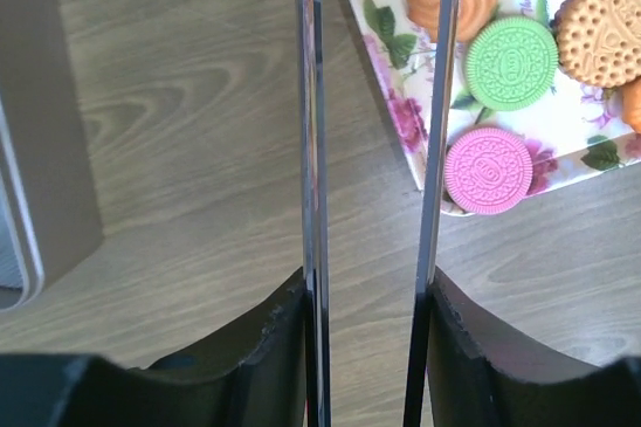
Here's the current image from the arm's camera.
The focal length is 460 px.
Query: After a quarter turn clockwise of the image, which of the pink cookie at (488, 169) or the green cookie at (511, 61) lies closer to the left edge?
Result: the pink cookie
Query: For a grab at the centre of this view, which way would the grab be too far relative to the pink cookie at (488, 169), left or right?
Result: left
